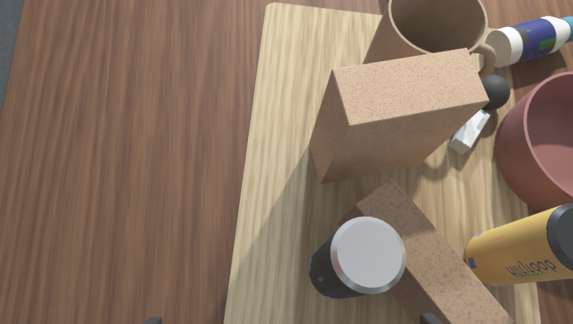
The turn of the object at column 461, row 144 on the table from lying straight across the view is 54°.
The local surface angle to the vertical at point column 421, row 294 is 0°.
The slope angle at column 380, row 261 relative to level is 0°.
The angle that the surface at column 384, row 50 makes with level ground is 90°.
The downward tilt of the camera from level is 70°.
